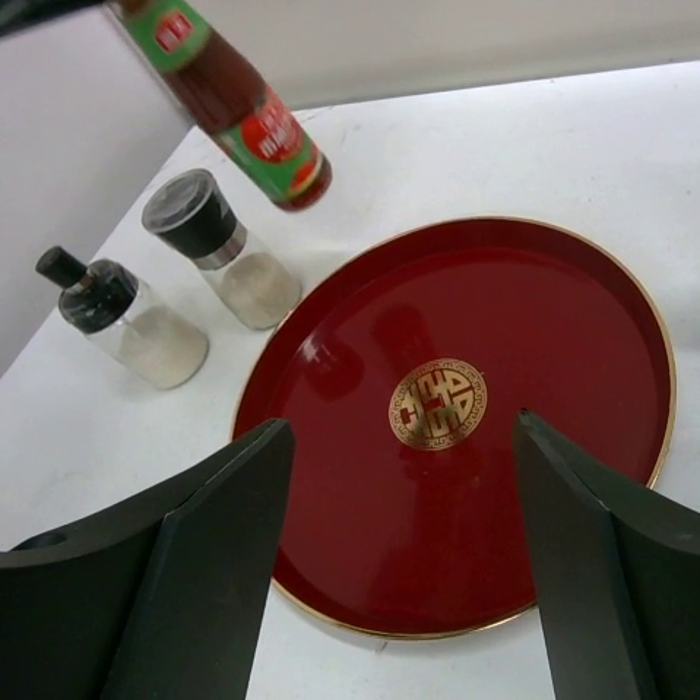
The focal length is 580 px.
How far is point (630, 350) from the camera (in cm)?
36.2
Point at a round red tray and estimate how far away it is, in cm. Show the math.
Location: (564, 322)
Opposite edges: (285, 589), (607, 256)
Size in the image = sqrt((607 - 285)^2 + (589 - 256)^2) = 463 px
True size ≈ 29.5 cm
Distance = focal length * true size / size in the image = 580 * 29.5 / 463 = 37.0 cm
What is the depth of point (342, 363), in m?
0.445
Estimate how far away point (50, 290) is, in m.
0.724
